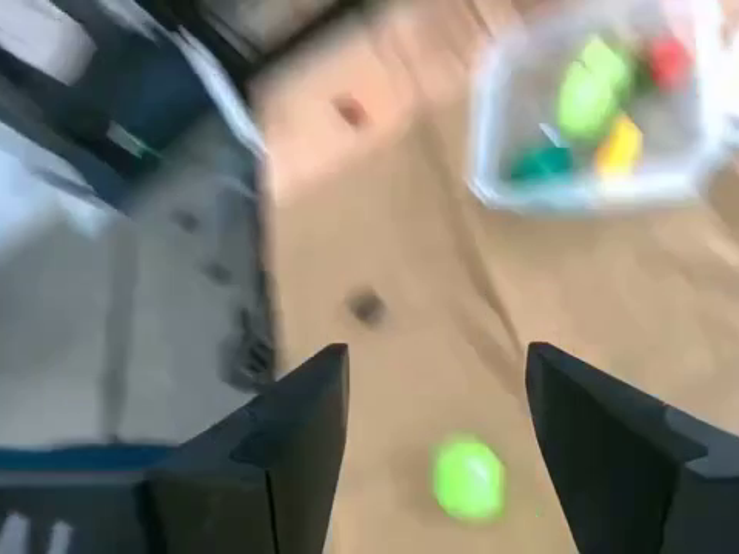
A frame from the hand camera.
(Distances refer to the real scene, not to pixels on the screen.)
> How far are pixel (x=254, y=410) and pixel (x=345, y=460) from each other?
37.6 centimetres
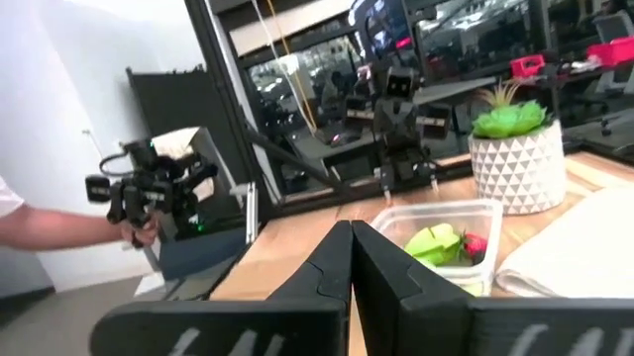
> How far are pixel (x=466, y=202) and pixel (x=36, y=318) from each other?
389.0 centimetres
